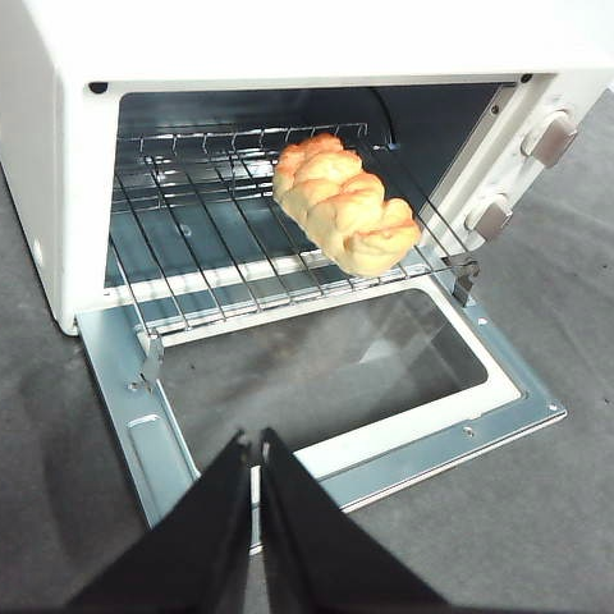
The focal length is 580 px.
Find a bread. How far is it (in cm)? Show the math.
Position in the image: (325, 191)
Edge pixels: (284, 151), (399, 260)
Apparent size = sqrt((399 - 284)^2 + (260 - 151)^2) = 158 px
Physical size ≈ 10.8 cm
Depth = focal length * physical size / apparent size = 580 * 10.8 / 158 = 39.6 cm
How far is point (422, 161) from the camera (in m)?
0.451
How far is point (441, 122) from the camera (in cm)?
43.0
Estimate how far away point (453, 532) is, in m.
0.368
